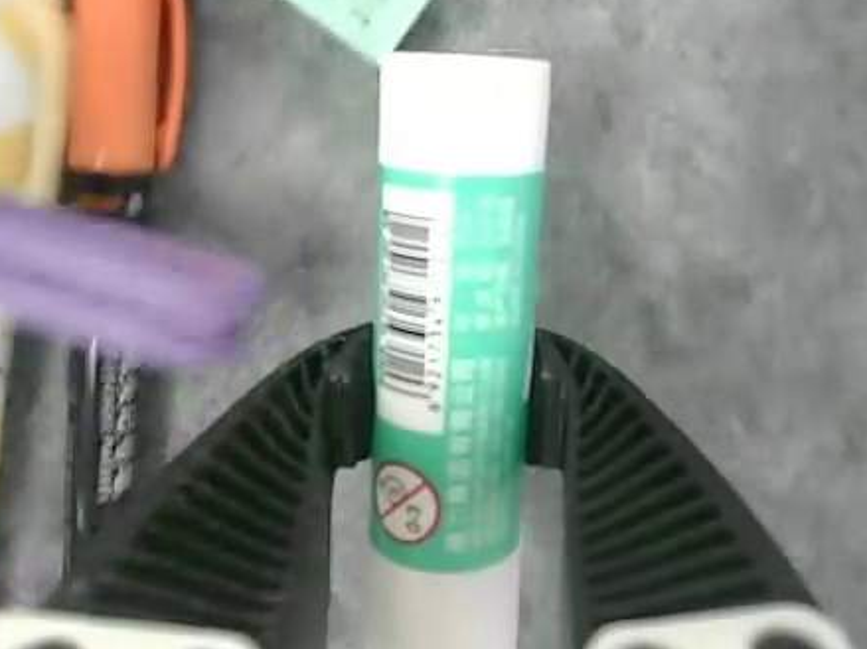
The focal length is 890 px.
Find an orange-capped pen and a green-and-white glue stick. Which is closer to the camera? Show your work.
Orange-capped pen: at (127, 62), depth ≈ 13.5 cm
Green-and-white glue stick: at (461, 192), depth ≈ 10.9 cm
Compare the depths: 10.9 < 13.5
Closer: green-and-white glue stick
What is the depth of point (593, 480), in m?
0.099
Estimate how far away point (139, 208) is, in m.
0.140
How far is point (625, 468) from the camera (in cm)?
10.0
